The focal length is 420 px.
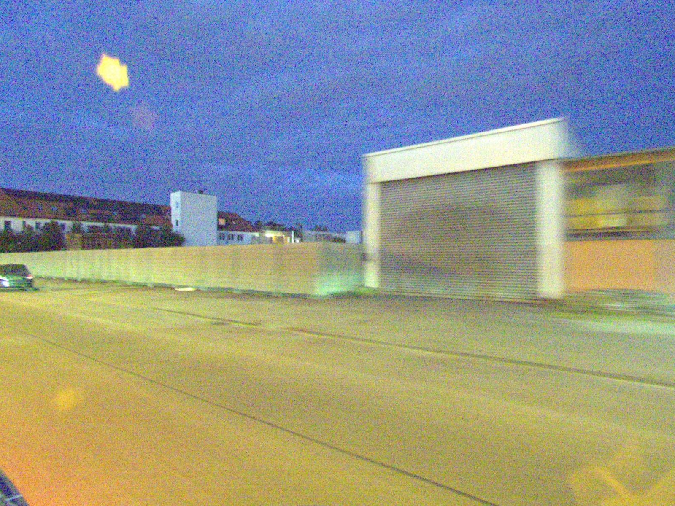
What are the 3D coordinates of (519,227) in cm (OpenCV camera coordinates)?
(585, -82, 1389)

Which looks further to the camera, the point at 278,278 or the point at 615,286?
the point at 278,278

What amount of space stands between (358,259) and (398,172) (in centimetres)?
367

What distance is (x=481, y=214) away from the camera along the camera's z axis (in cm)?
1462

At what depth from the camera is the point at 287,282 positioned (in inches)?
633

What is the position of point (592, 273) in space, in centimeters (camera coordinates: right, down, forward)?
(737, 57, 1268)

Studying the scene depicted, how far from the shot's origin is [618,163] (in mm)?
12341

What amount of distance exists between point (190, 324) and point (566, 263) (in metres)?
11.2

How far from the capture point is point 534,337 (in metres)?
8.62

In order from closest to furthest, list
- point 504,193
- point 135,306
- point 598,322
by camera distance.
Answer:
1. point 598,322
2. point 504,193
3. point 135,306

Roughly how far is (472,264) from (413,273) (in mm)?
2241

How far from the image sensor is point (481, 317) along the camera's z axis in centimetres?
1101

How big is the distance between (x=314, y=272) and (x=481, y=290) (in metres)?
5.77

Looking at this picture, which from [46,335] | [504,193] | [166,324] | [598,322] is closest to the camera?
[46,335]

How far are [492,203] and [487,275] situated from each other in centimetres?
234

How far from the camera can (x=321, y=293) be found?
15.3 meters

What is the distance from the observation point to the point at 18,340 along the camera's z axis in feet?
26.6

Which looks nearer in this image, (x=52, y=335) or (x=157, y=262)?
(x=52, y=335)

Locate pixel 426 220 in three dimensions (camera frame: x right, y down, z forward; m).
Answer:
(3.28, -1.16, 15.81)

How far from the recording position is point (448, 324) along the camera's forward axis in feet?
33.7

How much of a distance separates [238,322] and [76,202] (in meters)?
71.5

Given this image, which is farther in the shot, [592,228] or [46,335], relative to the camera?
[592,228]

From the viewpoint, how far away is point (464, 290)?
14899 millimetres
